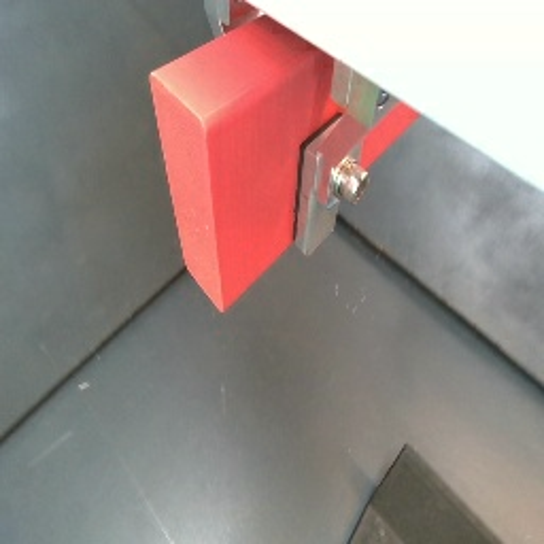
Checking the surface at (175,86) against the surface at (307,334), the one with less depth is the surface at (175,86).
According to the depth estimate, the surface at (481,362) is 27.8 centimeters from the camera.
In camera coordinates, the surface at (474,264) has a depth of 28.1 centimeters.
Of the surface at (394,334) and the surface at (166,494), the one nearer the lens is the surface at (166,494).
